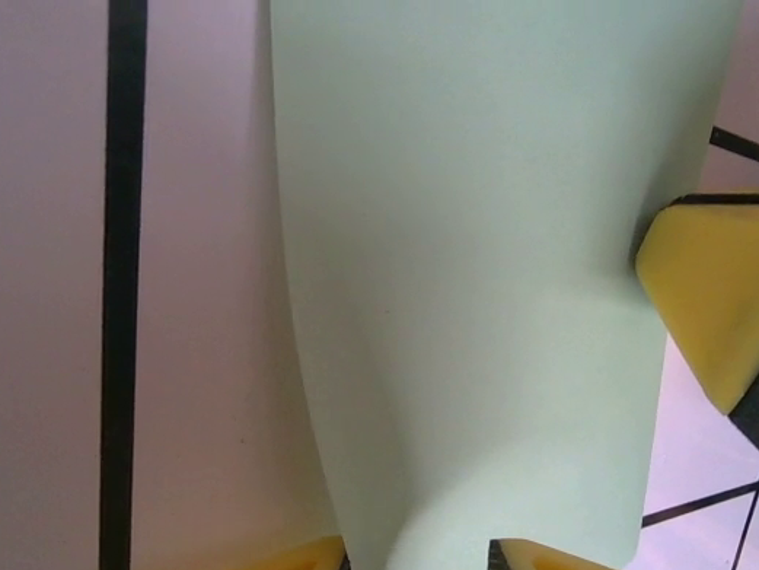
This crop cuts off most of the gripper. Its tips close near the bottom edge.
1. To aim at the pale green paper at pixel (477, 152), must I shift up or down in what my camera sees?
The answer is up.
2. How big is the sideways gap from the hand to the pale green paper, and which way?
8 mm to the right, more or less.
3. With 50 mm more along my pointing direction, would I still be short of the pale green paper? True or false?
false
